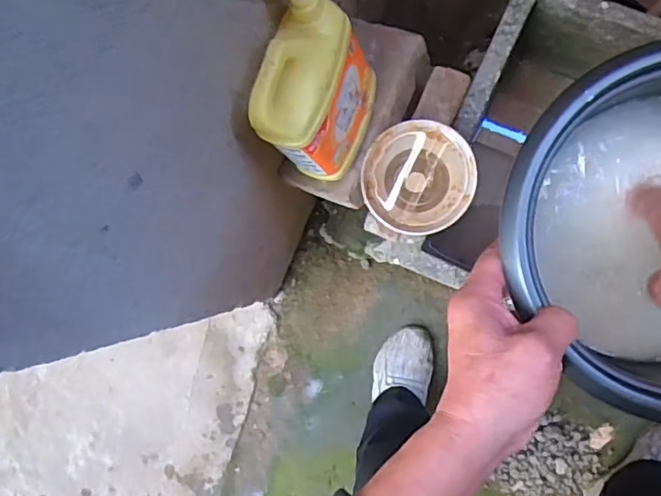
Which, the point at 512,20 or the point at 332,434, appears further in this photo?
the point at 332,434

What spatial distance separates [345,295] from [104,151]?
26.71 inches

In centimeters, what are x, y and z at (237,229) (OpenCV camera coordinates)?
(-11.0, -2.1, 67.3)

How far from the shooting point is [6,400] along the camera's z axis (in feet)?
3.824

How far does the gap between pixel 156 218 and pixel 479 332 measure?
0.288 m

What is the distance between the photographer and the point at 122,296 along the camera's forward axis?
46.6 centimetres

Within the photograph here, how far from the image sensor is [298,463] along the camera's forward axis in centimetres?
107.0

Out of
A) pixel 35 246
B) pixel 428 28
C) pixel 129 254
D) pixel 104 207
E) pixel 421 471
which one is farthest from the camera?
pixel 428 28

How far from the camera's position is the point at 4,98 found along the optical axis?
0.286m

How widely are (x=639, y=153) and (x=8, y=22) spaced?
408mm

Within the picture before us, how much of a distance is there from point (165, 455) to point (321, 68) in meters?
0.883

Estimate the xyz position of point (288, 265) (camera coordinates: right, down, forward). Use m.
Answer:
(-0.074, 0.032, 1.015)

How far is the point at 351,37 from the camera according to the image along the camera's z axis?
587 millimetres

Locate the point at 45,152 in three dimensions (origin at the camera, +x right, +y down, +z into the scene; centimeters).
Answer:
(-16.4, -5.5, 33.0)

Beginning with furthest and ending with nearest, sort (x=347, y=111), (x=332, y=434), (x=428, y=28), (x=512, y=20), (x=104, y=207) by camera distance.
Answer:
1. (x=332, y=434)
2. (x=428, y=28)
3. (x=512, y=20)
4. (x=347, y=111)
5. (x=104, y=207)

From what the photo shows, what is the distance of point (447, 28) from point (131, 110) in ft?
2.323

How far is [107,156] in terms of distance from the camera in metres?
0.386

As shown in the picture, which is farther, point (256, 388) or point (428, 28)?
point (256, 388)

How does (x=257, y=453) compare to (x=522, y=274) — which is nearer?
(x=522, y=274)

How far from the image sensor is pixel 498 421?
0.310 meters

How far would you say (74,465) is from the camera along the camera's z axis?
3.821 ft

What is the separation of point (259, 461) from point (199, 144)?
77.3 centimetres

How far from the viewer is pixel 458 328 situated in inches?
13.27
